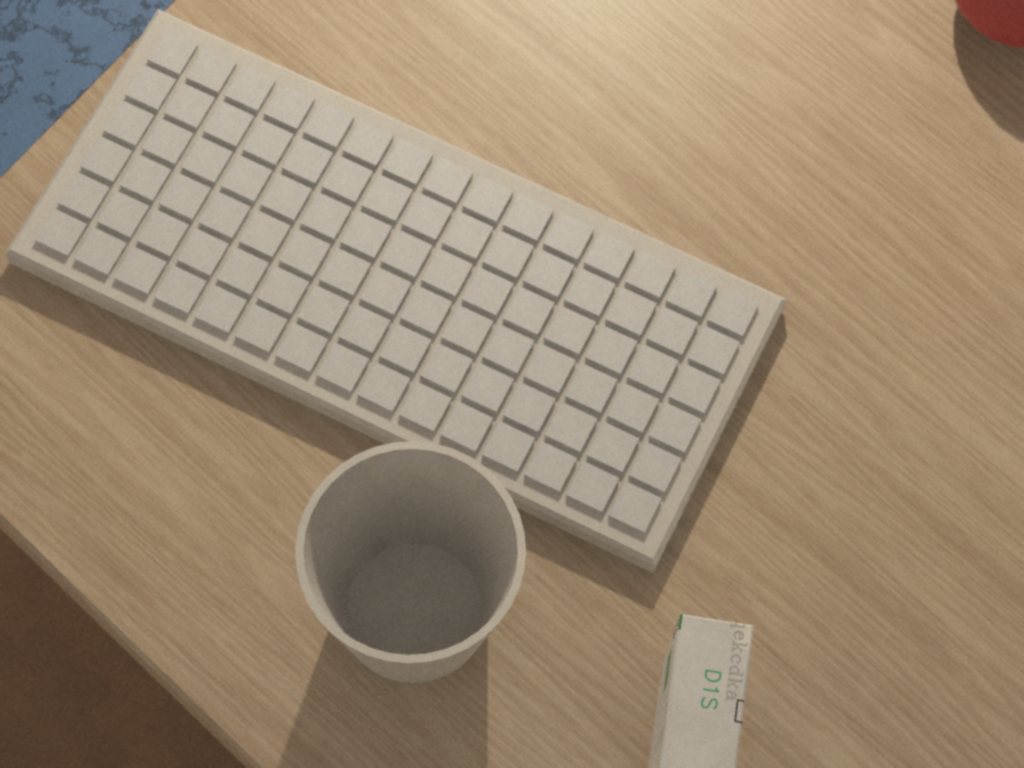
The cup seen at x=410, y=557 to the surface at x=684, y=754, how far (inches)? Return JSON.
=> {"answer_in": 6.3}
The surface at x=553, y=335 to the keyboard seen at x=401, y=285, how far (inches)? Return JSON.
=> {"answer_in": 2.6}
The surface at x=263, y=198 to the surface at x=775, y=208, how far (inches)? Return JSON.
=> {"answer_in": 8.6}
The surface at x=239, y=234 to the surface at x=856, y=331, how far (inches)? Return JSON.
=> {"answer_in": 10.4}
